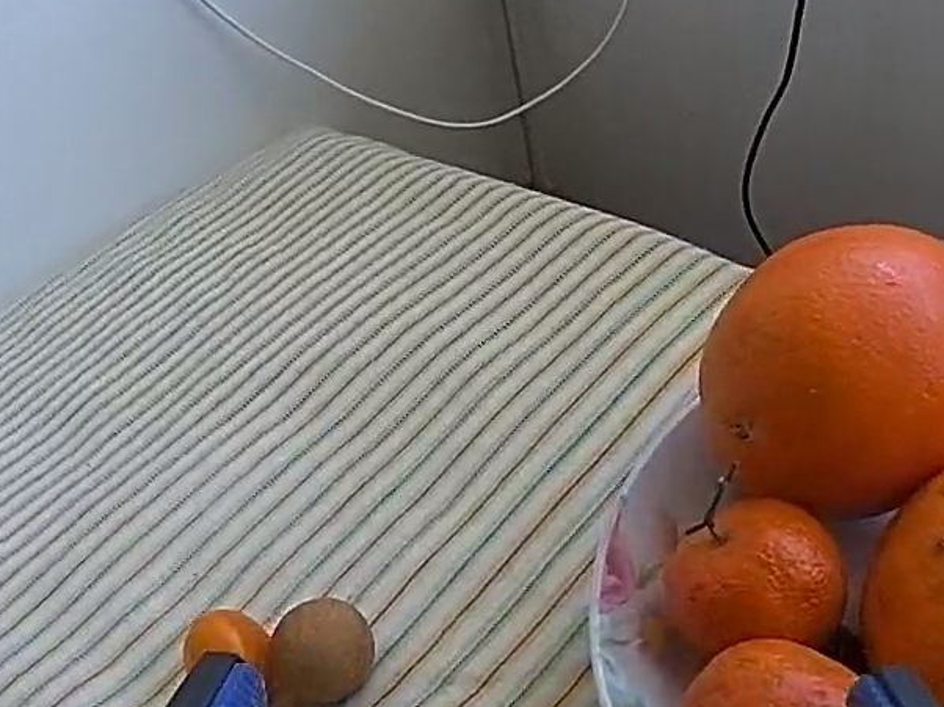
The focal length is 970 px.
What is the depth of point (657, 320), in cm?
31.4
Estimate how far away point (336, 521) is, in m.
0.276
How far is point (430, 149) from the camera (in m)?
0.561
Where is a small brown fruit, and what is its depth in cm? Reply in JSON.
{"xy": [319, 646], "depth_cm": 22.3}
